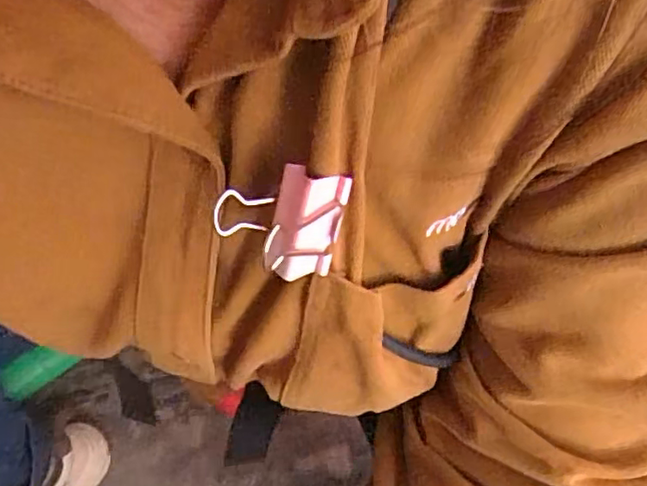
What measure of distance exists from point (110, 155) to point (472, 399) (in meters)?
0.165

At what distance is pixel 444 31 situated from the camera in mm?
154

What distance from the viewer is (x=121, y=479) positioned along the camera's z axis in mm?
742

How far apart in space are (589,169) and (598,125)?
12 millimetres

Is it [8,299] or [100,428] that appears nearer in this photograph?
[8,299]

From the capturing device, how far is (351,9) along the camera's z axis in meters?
0.127

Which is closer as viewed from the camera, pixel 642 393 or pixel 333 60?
pixel 333 60

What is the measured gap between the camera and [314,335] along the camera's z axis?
0.706ft

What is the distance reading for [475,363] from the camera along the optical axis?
23.4 cm

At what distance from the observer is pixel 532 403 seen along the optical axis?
0.219 meters

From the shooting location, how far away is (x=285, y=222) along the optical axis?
17.7cm

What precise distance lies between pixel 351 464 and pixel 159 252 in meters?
0.615

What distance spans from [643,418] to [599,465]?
26mm

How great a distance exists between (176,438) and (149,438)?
3.5 centimetres

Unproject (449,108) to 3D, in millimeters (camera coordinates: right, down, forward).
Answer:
(34, -36, 163)

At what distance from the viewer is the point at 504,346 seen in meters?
0.218

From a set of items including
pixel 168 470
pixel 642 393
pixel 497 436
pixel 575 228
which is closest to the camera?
pixel 575 228

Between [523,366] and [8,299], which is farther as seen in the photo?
[8,299]

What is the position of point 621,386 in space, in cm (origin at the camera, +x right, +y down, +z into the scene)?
(10.1, 4.8, 20.5)

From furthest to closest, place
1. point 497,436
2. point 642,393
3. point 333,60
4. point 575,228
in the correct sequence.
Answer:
point 497,436, point 642,393, point 575,228, point 333,60

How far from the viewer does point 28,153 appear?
0.690ft

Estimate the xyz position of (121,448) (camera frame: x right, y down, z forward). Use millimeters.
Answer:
(-254, 258, 761)

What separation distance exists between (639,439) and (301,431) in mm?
624
